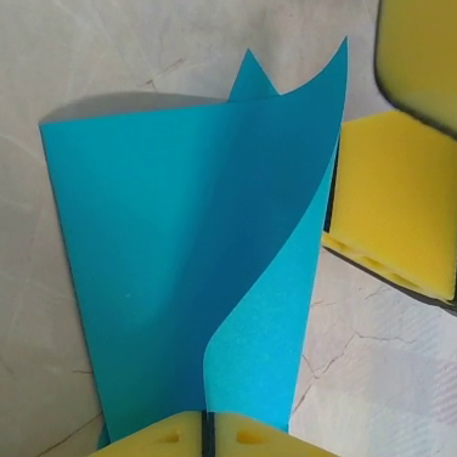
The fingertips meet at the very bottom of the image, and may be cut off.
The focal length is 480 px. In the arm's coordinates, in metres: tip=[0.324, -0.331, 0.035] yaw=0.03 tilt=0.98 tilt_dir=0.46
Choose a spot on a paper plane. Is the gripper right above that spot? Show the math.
Paper plane: at (178, 270)
Going straight down, the gripper lands at: (153, 420)
Offset right in the picture ≈ -0.006 m, after correcting for the viewing angle (in raw pixels, the point is right of the landing spot)
Offset up in the picture ≈ 0.033 m
Picture right, in the arm's axes = (cos(yaw), sin(yaw)) = (cos(0.03), sin(0.03)) = (1.000, 0.030)
Picture up, in the arm's axes = (-sin(yaw), cos(yaw)) = (-0.030, 1.000)
Move = offset right × picture right + offset up × picture up = -0.006 × (1.000, 0.030) + 0.033 × (-0.030, 1.000) = (-0.007, 0.033) m
Target = tip + move = (0.324, -0.331) + (-0.007, 0.033) = (0.317, -0.298) m
Length of the move = √((-0.007)² + 0.033²) = 0.034 m
Lined up (within 0.02 m)? 0.034 ≥ 0.02, so no
